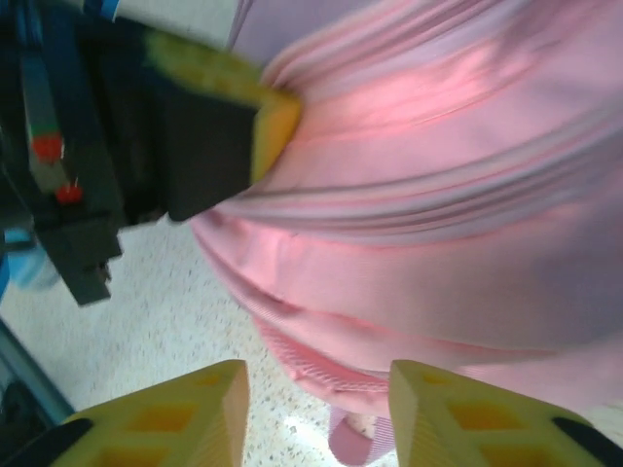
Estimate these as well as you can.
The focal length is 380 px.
**Question:** depth from camera for the point at (315, 17)
Measure in centimeters.
**Answer:** ~21.3 centimetres

**Question:** Find the distance between the point at (140, 138) and the camera. Measure in centimeters.
**Answer:** ~12.3 centimetres

**Question:** am i right that the point at (93, 129) is further from camera than the point at (371, 173)
(Y/N)
**Answer:** N

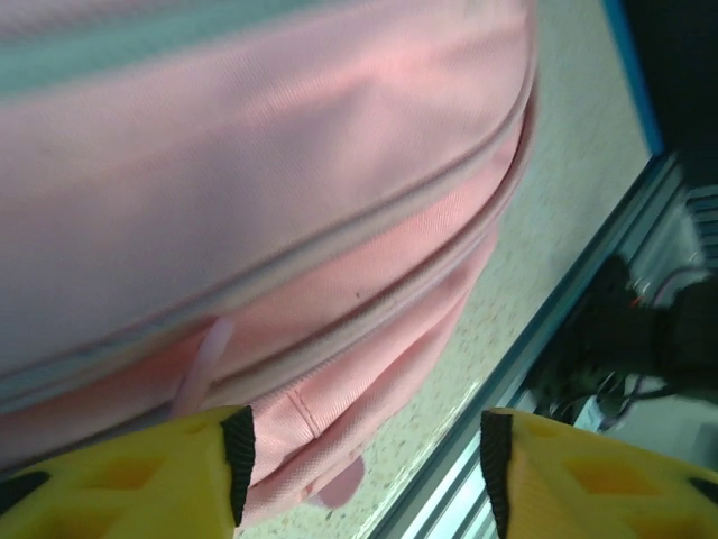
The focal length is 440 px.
**Question:** depth from camera for the point at (405, 449)
Measure in centimeters.
**Answer:** ~28.1 centimetres

**Question:** Find the distance between the point at (534, 350) and the camera. Measure in centimeters.
**Answer:** ~36.6 centimetres

**Question:** am i right that the point at (48, 380) is further from camera than the point at (417, 371)
(Y/N)
**Answer:** N

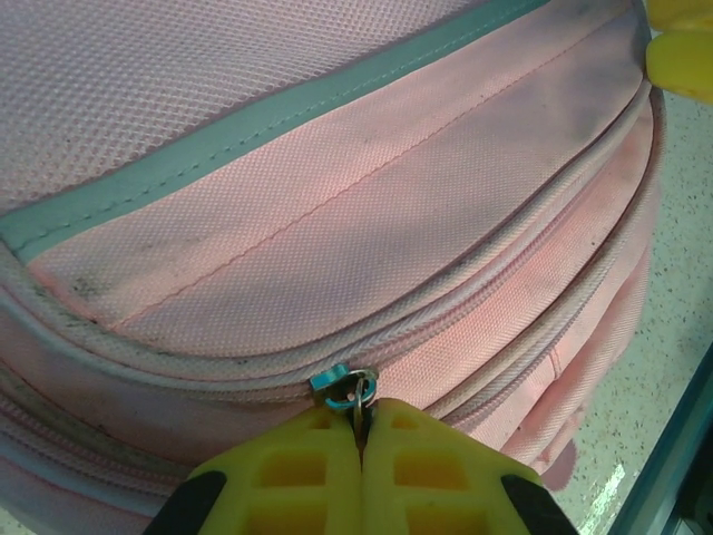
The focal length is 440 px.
**Question:** depth from camera for the point at (402, 382)
Measure in centimeters.
**Answer:** ~9.2 centimetres

**Question:** Find the distance between the point at (709, 244) and the camera. Measure in centimeters.
**Answer:** ~35.2 centimetres

**Question:** am i right that the point at (69, 203) is further from camera than the point at (562, 280)
(Y/N)
**Answer:** N

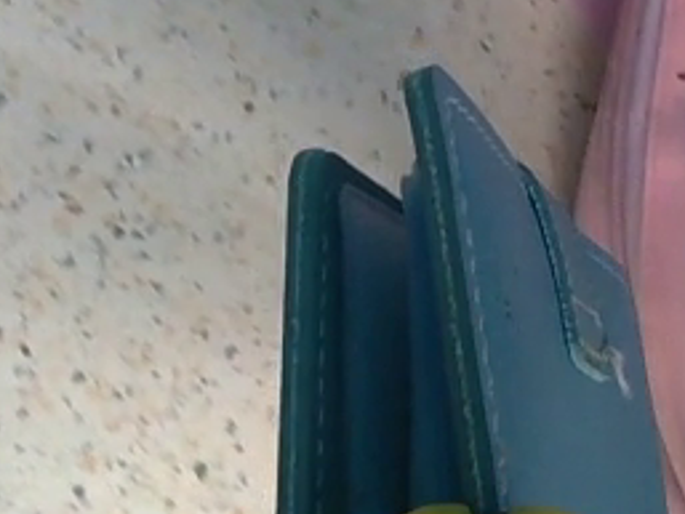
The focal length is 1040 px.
**Question:** depth from camera for the point at (406, 25)
Measure in centimeters.
**Answer:** ~25.4 centimetres

**Question:** Find the distance between the point at (283, 59) and the camera. Measure in centimeters.
**Answer:** ~24.1 centimetres

**Question:** am i right that the point at (94, 432) is further from camera than the point at (337, 288)
(Y/N)
**Answer:** Y

